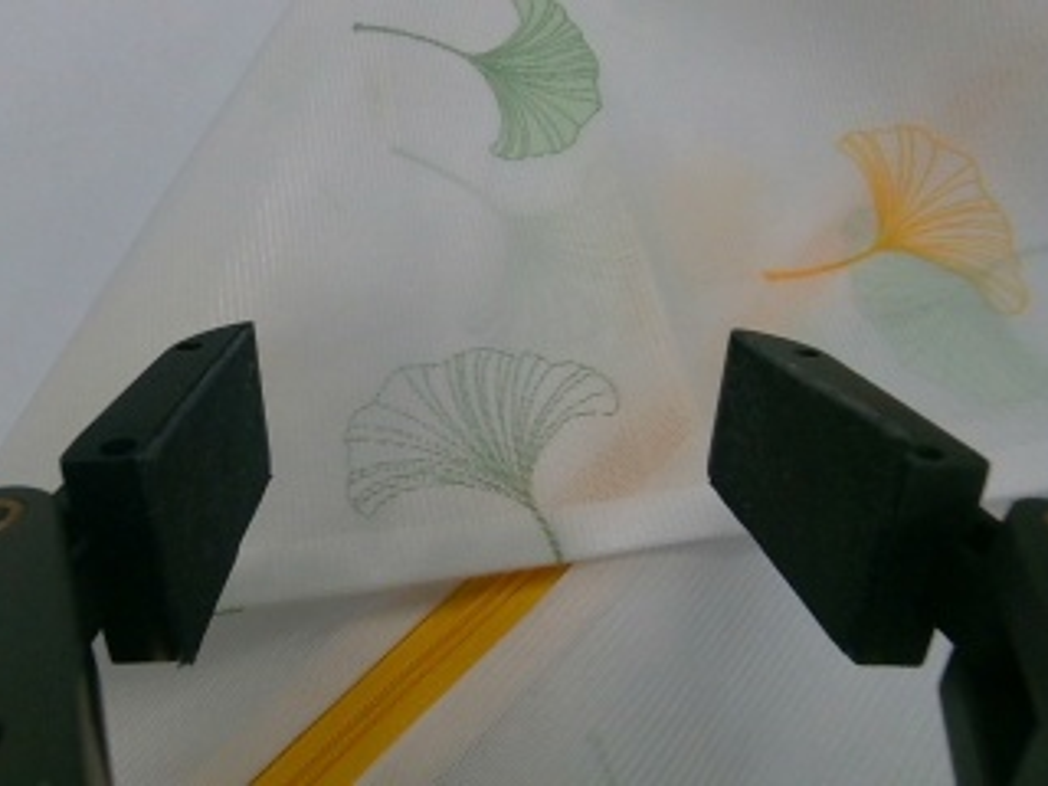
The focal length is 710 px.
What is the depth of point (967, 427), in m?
0.141
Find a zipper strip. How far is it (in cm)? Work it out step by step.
Position in the image: (420, 673)
Endpoints: (387, 655), (432, 702)
Apparent span = √((432 - 387)² + (702 - 655)²) = 65 px
Real span ≈ 1.2 cm
Distance from the camera = focal length · real span / apparent span = 710 · 1.2 / 65 = 13.1 cm
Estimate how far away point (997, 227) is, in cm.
16.6
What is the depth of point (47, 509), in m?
0.072
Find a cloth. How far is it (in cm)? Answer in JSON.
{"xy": [486, 427], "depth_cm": 14.8}
